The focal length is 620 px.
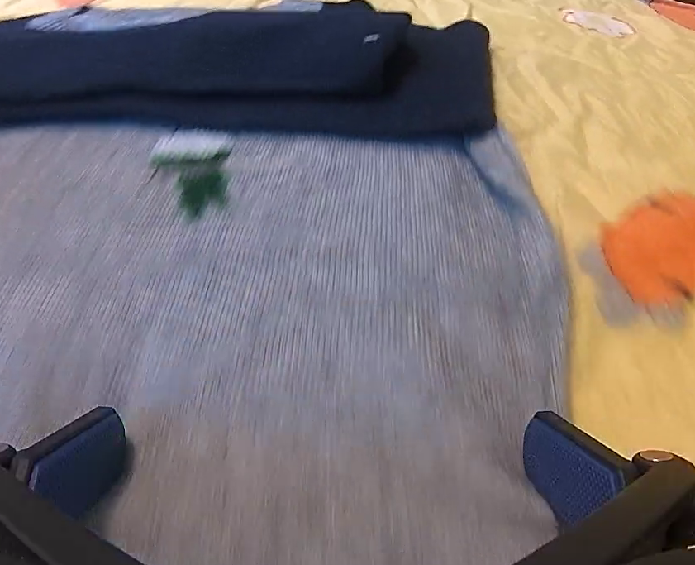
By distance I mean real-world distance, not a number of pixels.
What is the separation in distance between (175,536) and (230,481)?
1.8 cm

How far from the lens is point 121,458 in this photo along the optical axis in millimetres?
132

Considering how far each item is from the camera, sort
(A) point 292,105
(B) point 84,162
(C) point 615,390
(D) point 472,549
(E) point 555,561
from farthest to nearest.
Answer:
1. (A) point 292,105
2. (B) point 84,162
3. (C) point 615,390
4. (D) point 472,549
5. (E) point 555,561

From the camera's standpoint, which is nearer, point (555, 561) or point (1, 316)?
point (555, 561)

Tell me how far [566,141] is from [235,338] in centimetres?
19.2

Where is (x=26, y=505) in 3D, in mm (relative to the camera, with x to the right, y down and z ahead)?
(-42, 30, 70)

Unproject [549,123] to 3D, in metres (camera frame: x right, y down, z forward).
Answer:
(0.101, -0.079, 0.289)

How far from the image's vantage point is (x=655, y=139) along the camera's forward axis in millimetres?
287

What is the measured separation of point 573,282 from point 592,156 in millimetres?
97

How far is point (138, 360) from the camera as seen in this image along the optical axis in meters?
0.159

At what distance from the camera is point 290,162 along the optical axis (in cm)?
24.0

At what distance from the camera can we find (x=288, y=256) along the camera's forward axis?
0.641 feet

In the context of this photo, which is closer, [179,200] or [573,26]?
[179,200]

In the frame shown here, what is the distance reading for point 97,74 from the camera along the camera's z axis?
10.92 inches

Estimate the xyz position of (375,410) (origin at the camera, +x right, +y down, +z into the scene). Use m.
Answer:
(0.007, 0.032, 0.151)

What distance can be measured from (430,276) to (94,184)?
134 mm

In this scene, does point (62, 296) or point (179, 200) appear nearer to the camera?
point (62, 296)

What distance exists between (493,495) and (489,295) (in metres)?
0.067

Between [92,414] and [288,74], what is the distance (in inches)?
8.12

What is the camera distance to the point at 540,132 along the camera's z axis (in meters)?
0.281

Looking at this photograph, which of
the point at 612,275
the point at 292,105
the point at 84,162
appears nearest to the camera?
the point at 612,275

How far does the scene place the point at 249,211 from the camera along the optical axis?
214 mm

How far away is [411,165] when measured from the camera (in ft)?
0.791
